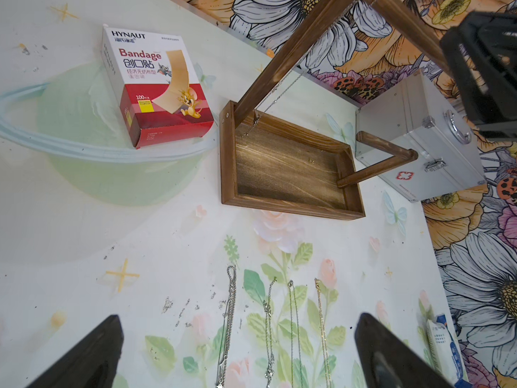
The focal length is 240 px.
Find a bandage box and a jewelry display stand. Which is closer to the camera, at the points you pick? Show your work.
Bandage box: at (159, 88), depth: about 30.3 cm
Jewelry display stand: at (285, 169), depth: about 44.2 cm
Compare the depths: 30.3 < 44.2
Closer: bandage box
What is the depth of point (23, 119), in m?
0.257
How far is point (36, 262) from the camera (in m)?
0.228
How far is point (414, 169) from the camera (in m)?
0.573
